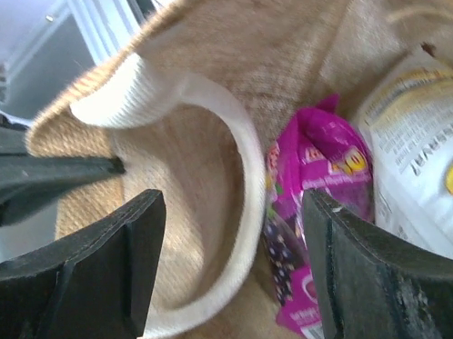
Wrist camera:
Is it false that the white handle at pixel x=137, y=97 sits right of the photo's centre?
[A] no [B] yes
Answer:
[B]
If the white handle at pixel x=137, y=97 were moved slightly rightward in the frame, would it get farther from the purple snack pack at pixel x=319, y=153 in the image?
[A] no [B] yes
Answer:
[A]
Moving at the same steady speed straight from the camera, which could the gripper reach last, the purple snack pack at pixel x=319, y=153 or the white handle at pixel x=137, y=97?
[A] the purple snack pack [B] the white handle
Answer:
[A]
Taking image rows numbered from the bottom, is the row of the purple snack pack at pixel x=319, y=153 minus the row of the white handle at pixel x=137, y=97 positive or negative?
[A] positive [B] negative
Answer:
[B]
